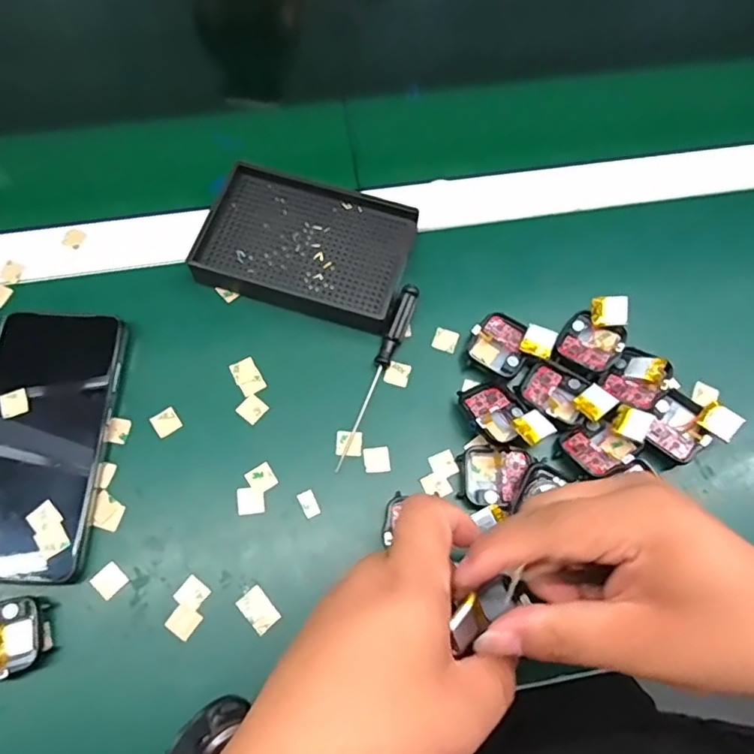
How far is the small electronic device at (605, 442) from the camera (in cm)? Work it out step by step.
Opposite edges: (565, 455), (653, 416)
Physical size across the line of sight ≈ 5.9 cm
Apparent size = √((653 - 565)² + (455 - 416)²) = 96 px
Focal length ≈ 570 px
Distance = focal length · physical size / apparent size = 570 · 5.9 / 96 = 35.0 cm
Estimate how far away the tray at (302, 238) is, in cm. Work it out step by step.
Opposite edges: (206, 218), (402, 274)
Physical size across the line of sight ≈ 14.2 cm
Apparent size = √((402 - 206)² + (274 - 218)²) = 204 px
Distance = focal length · physical size / apparent size = 570 · 14.2 / 204 = 39.7 cm
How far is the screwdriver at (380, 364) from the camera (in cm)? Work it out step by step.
Opposite edges: (411, 285), (340, 468)
Physical size across the line of sight ≈ 12.7 cm
Apparent size = √((411 - 340)² + (468 - 285)²) = 196 px
Distance = focal length · physical size / apparent size = 570 · 12.7 / 196 = 36.9 cm
